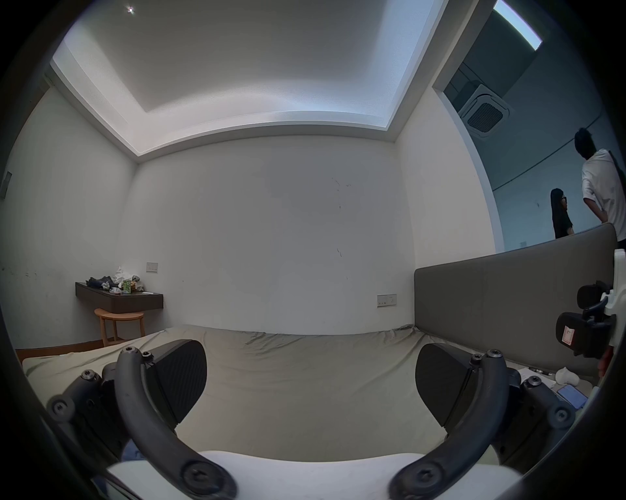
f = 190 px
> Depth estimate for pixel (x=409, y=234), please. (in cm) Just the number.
149.7
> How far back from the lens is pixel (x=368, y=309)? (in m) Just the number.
1.385
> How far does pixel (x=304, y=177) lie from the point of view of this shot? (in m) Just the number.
1.559
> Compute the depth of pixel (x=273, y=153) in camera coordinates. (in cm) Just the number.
159.5
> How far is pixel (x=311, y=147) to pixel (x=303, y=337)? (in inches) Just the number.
66.0
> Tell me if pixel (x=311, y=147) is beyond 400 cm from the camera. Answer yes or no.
No
